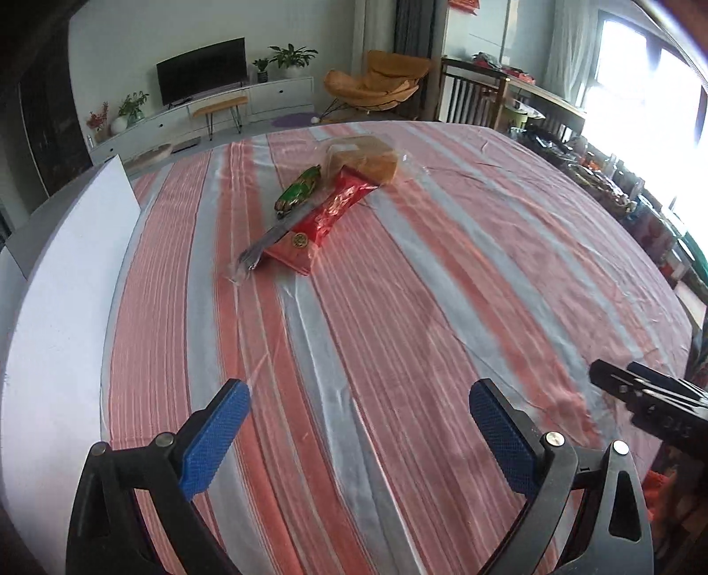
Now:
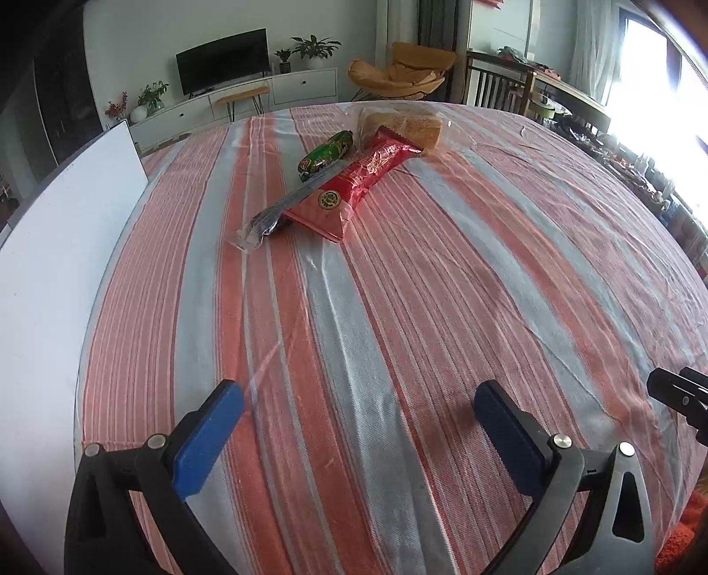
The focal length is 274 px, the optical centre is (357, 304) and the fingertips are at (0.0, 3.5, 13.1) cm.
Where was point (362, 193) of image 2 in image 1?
[326, 231]
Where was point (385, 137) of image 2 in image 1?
[347, 176]
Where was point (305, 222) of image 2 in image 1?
[281, 259]
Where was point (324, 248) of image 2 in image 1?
[297, 279]
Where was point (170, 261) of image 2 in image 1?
[173, 289]
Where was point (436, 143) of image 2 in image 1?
[394, 173]
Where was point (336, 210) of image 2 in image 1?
[305, 249]
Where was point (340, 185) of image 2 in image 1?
[308, 228]
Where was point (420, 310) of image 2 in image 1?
[367, 324]
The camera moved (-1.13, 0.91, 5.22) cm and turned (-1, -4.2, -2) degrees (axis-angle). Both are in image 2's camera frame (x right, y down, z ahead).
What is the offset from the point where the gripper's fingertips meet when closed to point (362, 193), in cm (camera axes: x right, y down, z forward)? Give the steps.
Match in image 1: (326, 231)
Lens distortion: too large to triangulate
Estimated depth ~ 17.8 cm
Right of the camera ~ 0.4 cm
Down from the camera ~ -7.7 cm
Offset = (right, down, depth) - fingertips = (0.4, -7.7, 17.8) - (0.0, 3.5, 13.1) = (0.4, -11.2, 4.7) cm
Between the fingers? no
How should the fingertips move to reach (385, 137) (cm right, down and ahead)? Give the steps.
Match in image 1: (347, 176)
Lens distortion: too large to triangulate
Estimated depth ~ 20.5 cm
Right of the camera ~ 2.5 cm
Down from the camera ~ -14.5 cm
Offset = (right, down, depth) - fingertips = (2.5, -14.5, 20.5) - (0.0, 3.5, 13.1) = (2.5, -18.0, 7.4) cm
Between the fingers? no
